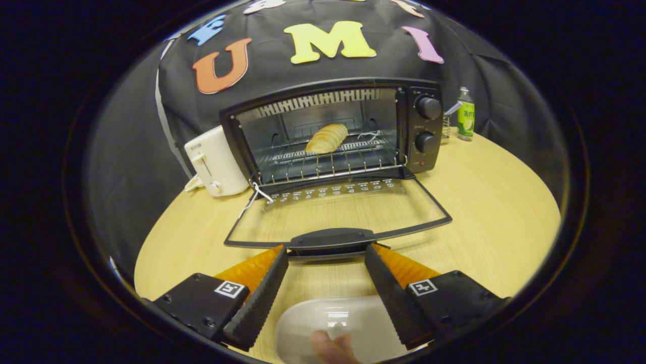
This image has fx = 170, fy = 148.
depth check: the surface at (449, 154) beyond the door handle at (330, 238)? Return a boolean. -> true
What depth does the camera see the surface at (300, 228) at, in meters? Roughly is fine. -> It's 0.22 m away.
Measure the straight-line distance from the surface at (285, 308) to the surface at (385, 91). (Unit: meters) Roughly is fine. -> 0.32 m
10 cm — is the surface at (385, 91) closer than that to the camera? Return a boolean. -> false
